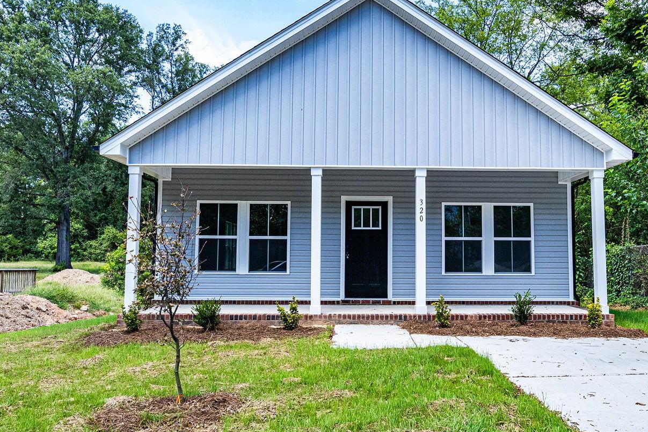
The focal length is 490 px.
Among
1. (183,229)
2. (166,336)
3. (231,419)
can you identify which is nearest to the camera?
(231,419)

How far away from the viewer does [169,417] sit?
3.85 m

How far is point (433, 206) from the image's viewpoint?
10.4 metres

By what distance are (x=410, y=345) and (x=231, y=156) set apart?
4.53 m

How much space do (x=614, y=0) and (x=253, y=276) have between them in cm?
1388

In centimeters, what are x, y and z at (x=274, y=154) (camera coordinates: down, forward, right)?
(-109, 882, -83)

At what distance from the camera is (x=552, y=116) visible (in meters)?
8.60

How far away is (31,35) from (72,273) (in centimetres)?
1868

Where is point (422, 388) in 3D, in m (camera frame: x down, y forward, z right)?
(1.58, 4.46, 0.92)

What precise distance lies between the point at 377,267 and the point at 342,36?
4650 millimetres

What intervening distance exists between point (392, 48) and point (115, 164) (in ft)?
81.6

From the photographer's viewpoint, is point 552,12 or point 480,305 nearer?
point 480,305

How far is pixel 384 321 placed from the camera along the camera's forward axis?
28.3 ft

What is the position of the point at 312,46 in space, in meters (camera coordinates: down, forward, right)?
(-3.07, 9.02, -0.18)

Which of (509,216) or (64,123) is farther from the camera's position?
(64,123)

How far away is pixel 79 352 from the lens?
6893mm

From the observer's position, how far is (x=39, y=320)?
12.3 metres

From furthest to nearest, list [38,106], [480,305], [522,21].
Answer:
[38,106], [522,21], [480,305]

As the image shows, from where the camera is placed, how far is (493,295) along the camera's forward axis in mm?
10163

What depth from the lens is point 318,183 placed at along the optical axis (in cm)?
874

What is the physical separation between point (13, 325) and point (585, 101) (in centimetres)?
2213

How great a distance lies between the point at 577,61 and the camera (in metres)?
18.6

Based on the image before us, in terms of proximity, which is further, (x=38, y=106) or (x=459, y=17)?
(x=38, y=106)
